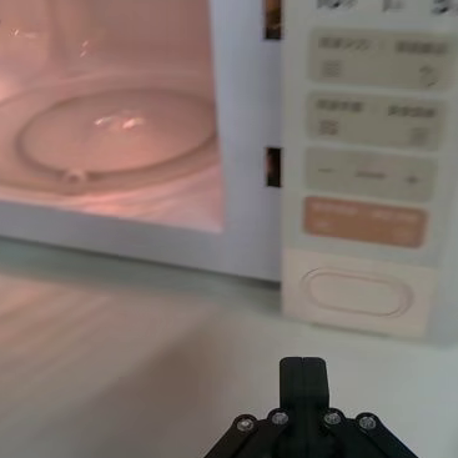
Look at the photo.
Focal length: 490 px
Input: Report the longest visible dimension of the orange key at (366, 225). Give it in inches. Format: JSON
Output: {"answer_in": 2.3}
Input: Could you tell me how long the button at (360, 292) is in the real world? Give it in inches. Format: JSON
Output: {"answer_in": 2.3}
